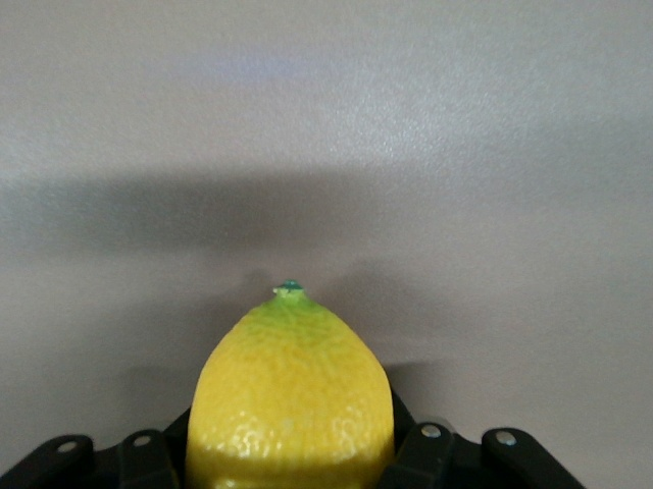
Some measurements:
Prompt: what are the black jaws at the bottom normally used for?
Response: gripping and holding things

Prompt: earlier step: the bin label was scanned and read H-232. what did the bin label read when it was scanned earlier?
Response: the bin label read H-232.

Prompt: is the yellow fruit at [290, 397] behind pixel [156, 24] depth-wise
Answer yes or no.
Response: No

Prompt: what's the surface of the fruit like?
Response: shiny and slightly bumpy

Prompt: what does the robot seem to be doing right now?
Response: it seems to be gripping or about to grip a lemon.

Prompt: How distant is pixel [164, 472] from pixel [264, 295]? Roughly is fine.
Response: 3 in

